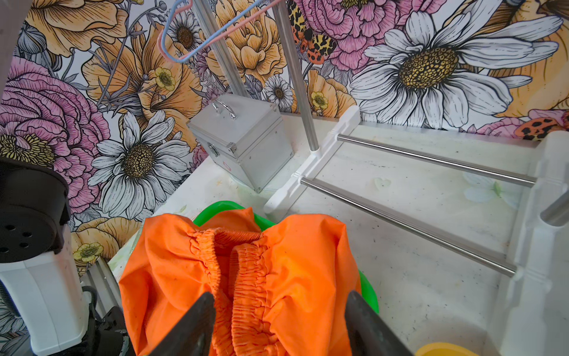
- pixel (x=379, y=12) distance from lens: 41 cm
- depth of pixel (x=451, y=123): 48 cm
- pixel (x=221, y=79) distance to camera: 76 cm
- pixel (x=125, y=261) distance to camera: 57 cm
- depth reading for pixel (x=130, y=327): 28 cm
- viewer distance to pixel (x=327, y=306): 21 cm
